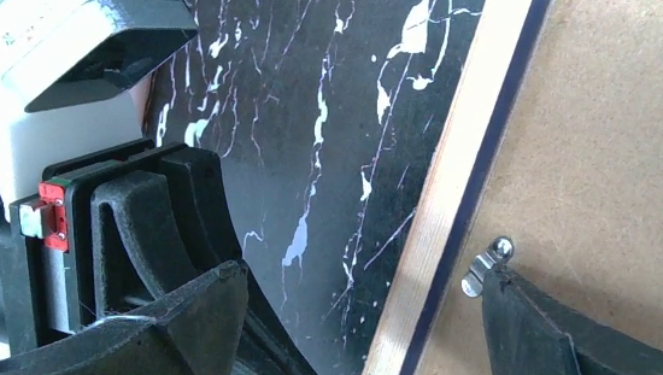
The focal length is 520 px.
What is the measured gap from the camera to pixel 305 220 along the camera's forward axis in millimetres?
240

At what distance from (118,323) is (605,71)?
124mm

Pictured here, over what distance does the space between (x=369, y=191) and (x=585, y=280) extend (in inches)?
3.79

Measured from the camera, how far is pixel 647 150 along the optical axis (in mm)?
117

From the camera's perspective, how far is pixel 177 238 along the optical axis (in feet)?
0.560

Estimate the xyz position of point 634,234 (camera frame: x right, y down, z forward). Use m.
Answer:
(0.073, 0.011, 0.118)

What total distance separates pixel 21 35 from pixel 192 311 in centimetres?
8.6

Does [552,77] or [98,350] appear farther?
[552,77]

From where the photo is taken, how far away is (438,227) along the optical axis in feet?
0.531

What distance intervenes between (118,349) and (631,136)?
11.8cm

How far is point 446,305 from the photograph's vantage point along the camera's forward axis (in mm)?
164

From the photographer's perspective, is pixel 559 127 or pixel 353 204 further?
pixel 353 204

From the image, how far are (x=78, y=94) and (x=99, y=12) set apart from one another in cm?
3.3

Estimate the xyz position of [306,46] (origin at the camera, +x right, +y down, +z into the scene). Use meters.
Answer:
(-0.010, -0.064, 0.243)

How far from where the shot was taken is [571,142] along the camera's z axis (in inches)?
5.21

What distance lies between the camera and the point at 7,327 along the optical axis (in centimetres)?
16.5

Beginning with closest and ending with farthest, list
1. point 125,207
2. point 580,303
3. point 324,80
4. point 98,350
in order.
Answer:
point 98,350 → point 580,303 → point 125,207 → point 324,80

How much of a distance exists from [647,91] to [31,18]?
0.499 feet

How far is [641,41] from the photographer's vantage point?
0.393ft

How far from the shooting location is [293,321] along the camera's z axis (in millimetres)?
245

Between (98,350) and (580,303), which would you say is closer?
(98,350)

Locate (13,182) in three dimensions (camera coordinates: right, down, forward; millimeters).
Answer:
(-86, -1, 153)

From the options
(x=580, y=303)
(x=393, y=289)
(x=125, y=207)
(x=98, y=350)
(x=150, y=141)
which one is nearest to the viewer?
(x=98, y=350)
